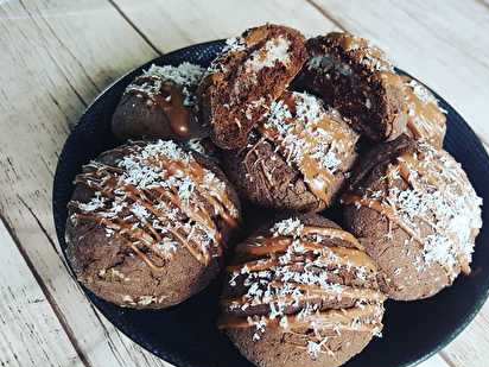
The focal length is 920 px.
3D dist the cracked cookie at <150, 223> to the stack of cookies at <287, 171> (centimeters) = 6.7
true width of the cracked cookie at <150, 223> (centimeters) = 7.5
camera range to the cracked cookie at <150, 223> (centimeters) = 38.1
